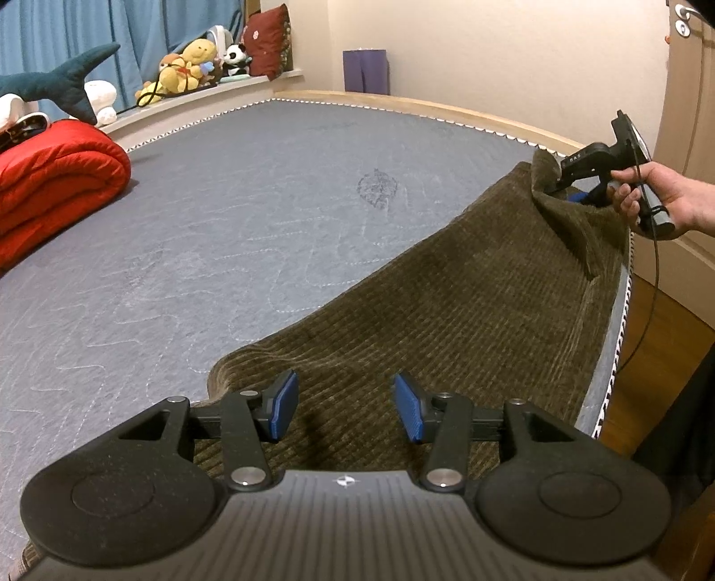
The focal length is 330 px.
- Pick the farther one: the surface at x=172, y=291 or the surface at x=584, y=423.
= surface at x=172, y=291
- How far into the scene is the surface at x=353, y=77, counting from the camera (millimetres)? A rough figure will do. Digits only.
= 1246
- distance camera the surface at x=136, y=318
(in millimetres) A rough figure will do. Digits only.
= 347
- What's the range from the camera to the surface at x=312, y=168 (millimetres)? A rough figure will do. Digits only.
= 638
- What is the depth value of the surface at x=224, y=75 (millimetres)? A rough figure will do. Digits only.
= 1298
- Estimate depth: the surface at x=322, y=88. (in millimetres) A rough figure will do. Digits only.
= 1498
